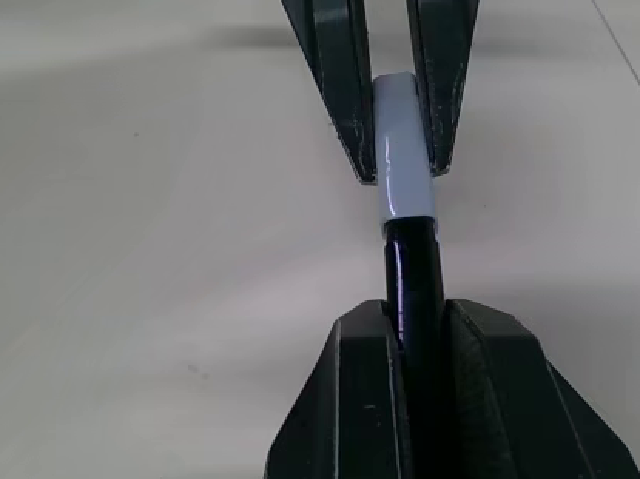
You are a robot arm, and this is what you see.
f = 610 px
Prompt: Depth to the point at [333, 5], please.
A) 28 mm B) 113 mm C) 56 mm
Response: B)

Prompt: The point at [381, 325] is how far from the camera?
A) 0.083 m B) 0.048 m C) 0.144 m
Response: A)

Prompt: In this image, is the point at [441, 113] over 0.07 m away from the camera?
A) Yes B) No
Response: A)

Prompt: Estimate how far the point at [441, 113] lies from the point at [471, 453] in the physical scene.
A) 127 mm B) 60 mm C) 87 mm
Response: B)

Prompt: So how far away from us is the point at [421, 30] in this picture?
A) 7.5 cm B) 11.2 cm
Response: B)

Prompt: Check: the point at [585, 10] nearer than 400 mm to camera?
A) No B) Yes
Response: B)

